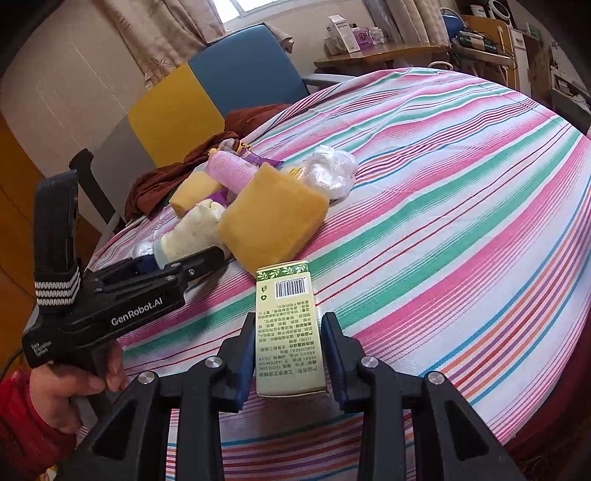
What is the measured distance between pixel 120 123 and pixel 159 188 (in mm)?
808

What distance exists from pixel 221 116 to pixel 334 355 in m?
0.99

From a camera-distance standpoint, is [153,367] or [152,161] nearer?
[153,367]

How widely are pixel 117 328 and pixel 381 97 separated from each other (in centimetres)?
44.4

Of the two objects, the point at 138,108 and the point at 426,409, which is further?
the point at 138,108

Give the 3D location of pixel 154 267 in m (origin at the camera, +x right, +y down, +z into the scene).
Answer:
(-0.128, 0.009, 0.188)

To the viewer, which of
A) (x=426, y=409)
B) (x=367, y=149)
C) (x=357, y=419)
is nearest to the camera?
(x=426, y=409)

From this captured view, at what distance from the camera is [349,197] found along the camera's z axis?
18.1cm

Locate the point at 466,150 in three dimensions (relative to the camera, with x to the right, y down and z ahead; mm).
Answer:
(174, -106, 154)

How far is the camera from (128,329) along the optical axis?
9.8 centimetres

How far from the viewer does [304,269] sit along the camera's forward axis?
121 millimetres

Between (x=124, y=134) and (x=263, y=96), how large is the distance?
2.251 ft

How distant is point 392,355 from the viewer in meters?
0.10

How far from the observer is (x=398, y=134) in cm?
21.2

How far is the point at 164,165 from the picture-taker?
86.6 centimetres

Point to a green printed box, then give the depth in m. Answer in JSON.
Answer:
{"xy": [288, 315], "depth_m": 0.106}

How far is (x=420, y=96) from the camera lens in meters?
0.25

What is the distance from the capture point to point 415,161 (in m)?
0.17
